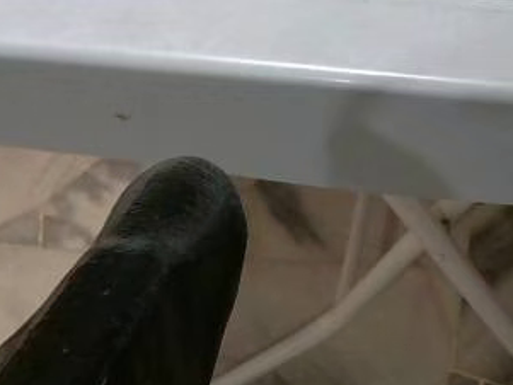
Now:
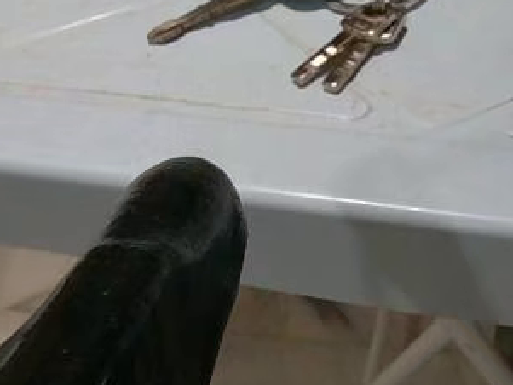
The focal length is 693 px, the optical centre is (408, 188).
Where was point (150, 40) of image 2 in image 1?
out of view
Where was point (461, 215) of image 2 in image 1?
[417, 77]
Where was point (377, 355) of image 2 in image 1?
[350, 271]
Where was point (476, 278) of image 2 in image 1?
[435, 147]
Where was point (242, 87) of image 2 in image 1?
out of view
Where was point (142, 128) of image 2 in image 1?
out of view
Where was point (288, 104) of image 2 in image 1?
out of view
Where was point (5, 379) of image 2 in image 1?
on the gripper
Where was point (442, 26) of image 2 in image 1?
out of view
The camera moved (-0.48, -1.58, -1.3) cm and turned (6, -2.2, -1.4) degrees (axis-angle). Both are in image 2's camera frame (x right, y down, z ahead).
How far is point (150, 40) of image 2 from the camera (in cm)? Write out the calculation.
Match in image 1: out of view, so can't triangulate
Estimated depth ≈ 23.1 cm
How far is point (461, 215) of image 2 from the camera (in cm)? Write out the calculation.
Match in image 1: (417, 77)
Lens distortion: small
With the camera's turn undone = (417, 77) rotated by (-6, 2.2, 1.4) degrees = (445, 151)
Disparity in y = 151 - 215 = -64 px
Pixels from centre = 151 - 188 = -37 px
Depth = (focal length * move down - pixels from centre * move ahead) / disparity = (693 * (-1.58) - (-37) * (-1.3)) / (-64) = (-1094.94 - 48.1) / (-64) = -1143.04 / (-64) = 17.9 cm
